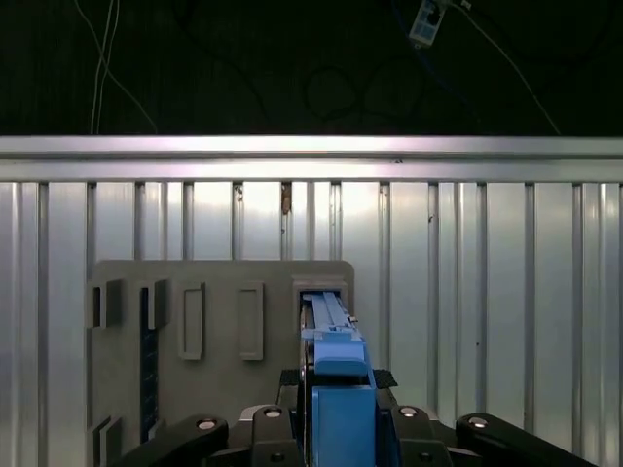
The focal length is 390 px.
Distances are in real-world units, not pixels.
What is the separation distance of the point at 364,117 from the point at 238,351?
96.1cm

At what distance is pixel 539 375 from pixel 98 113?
1251 mm

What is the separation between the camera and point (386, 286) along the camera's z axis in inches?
12.46

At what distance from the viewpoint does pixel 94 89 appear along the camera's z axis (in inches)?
44.78

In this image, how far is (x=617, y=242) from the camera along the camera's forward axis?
1.038 ft

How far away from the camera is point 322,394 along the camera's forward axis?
12.5 cm

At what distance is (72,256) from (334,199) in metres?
0.220

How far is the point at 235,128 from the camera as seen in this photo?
3.695ft

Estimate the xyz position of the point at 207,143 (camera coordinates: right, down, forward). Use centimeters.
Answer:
(-8.2, -7.7, 31.4)

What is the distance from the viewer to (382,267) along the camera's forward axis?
12.46 inches

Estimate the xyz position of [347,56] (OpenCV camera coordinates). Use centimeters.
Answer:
(11.1, -53.1, 112.8)

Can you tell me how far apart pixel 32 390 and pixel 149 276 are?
0.456 feet

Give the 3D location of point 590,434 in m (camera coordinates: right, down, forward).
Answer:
(0.231, 0.162, 0.315)

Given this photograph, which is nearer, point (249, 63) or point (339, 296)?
point (339, 296)

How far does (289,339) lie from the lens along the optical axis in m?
0.304

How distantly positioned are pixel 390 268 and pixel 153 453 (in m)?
0.247

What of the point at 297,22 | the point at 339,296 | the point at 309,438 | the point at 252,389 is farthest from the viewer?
the point at 297,22

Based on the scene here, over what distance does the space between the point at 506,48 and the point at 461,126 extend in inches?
10.78

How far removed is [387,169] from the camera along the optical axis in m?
0.315

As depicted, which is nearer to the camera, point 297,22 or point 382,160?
point 382,160

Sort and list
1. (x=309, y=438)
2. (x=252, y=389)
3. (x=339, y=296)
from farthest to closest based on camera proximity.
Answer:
(x=252, y=389), (x=339, y=296), (x=309, y=438)

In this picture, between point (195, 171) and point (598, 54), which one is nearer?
point (195, 171)

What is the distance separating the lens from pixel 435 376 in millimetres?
316
